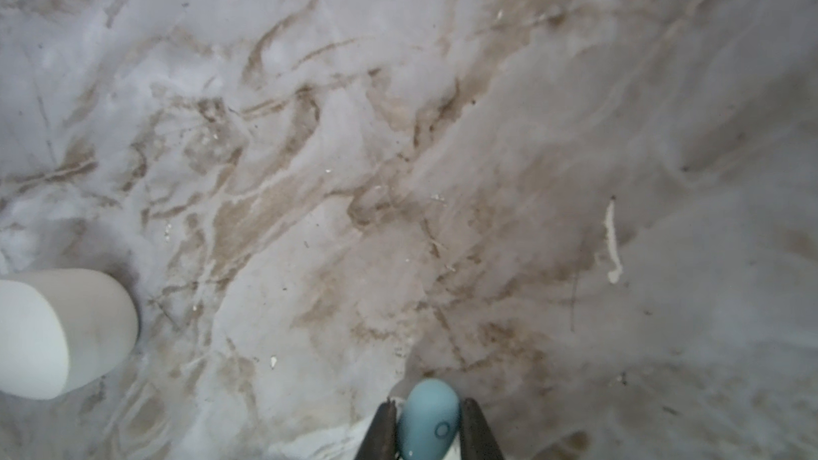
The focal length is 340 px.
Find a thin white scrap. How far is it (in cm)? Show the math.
Pixel: (613, 242)
Edges: (610, 199), (615, 283)
Span in pixels = sqrt((615 - 610)**2 + (283 - 199)**2) = 84 px
Real span ~ 1.9 cm
Distance = focal length * real span / span in pixels = 340 * 1.9 / 84 = 7.7 cm
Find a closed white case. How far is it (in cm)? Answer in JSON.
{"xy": [48, 332], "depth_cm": 10.9}
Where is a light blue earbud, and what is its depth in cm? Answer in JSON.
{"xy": [429, 428], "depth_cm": 8.5}
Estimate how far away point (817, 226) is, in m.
0.070
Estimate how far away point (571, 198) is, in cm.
8.3
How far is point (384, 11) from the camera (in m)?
0.090
